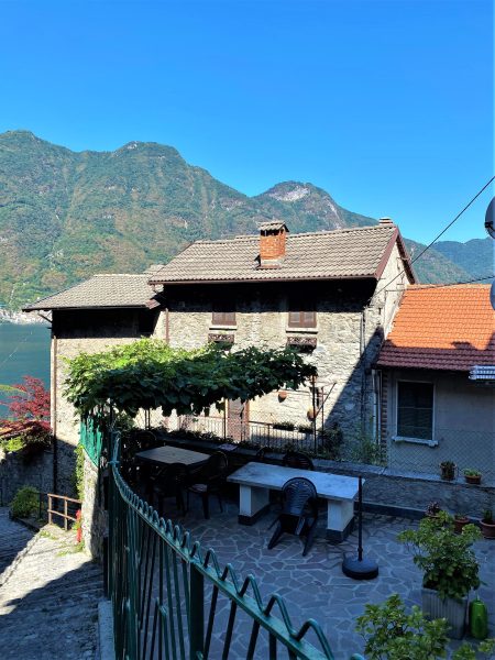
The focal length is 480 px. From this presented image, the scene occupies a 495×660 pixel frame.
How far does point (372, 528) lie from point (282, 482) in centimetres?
187

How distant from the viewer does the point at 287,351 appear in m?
11.4

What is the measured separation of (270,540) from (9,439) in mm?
15015

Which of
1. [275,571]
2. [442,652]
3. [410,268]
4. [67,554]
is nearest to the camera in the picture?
[442,652]

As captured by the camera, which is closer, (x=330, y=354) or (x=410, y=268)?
(x=330, y=354)

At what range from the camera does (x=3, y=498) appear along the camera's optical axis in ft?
64.5

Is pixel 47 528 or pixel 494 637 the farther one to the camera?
pixel 47 528

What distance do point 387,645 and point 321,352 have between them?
11050mm

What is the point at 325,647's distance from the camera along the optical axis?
3.90 feet

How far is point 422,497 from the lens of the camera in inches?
354

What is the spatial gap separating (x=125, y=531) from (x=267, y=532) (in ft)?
17.1

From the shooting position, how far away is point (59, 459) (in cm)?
1838

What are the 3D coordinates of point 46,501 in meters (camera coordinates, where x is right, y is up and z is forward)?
(-7.04, -6.00, 16.84)

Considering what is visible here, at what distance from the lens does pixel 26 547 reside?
39.8ft

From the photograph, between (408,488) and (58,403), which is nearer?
(408,488)

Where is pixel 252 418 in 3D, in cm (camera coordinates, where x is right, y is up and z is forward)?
(16, -282, 1530)

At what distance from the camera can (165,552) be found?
7.32 feet

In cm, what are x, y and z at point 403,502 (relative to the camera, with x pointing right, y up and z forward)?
(296, -327, 913)

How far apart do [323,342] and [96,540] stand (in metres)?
8.01

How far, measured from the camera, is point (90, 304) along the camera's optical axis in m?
17.5

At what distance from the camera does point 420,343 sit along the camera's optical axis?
45.2 feet

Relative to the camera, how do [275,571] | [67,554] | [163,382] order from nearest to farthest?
1. [275,571]
2. [163,382]
3. [67,554]

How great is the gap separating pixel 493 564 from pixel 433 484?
1.97m
